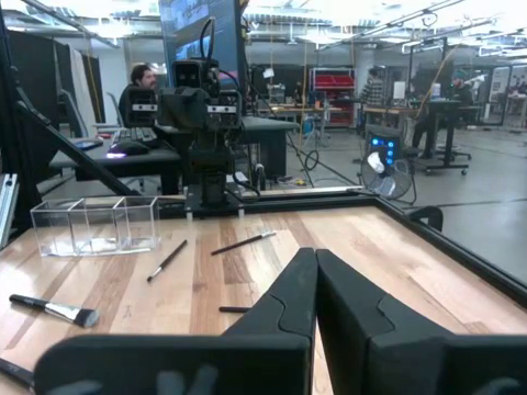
- how far is the small brush at pixel [75, 314] off the gripper centerline, left or right, in cm? Digits only. Count right as positive.
= -24.6
- The small brush at pixel [75, 314] — how far ahead of the fingertips along the approach axis, in cm? Digits only.
= 23.7
- The thin dark handle at pixel [19, 373]: nearer than 80 centimeters to the end effector's fingertips?
= Yep
